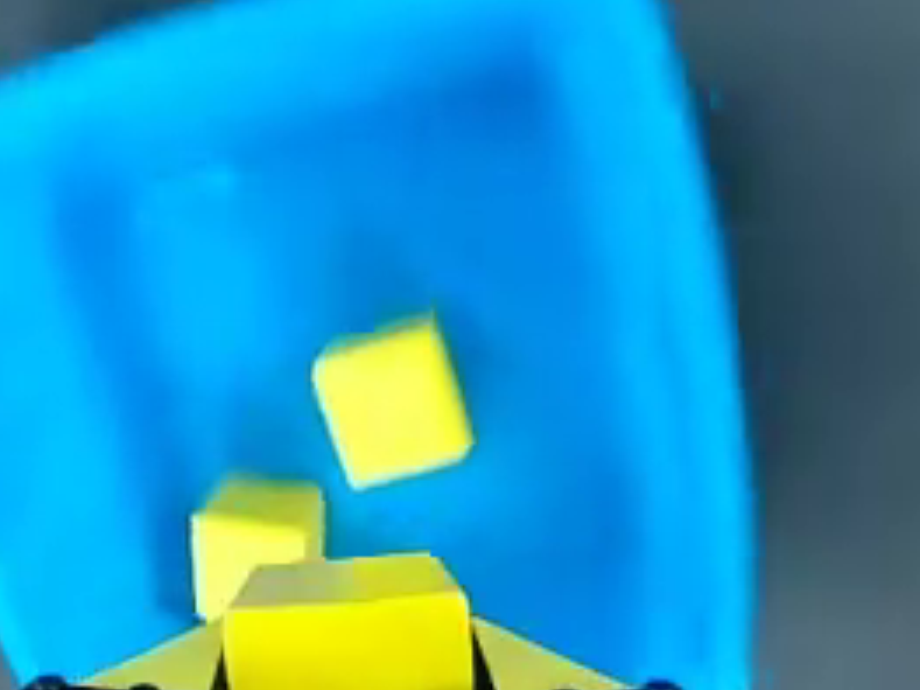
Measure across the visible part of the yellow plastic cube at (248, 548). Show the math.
Actual size ≈ 3.4 cm
Edge pixels: (194, 548), (320, 548)
Size in pixels = 320 - 194 = 126 px
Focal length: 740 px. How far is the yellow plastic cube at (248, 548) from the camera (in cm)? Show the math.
Distance = focal length * actual size / size in pixels = 740 * 3.4 / 126 = 20.0 cm
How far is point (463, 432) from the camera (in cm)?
18.6
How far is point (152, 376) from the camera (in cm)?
21.3
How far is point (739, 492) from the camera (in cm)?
12.9
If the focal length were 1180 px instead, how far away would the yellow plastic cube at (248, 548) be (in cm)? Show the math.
Distance = focal length * actual size / size in pixels = 1180 * 3.4 / 126 = 31.8 cm
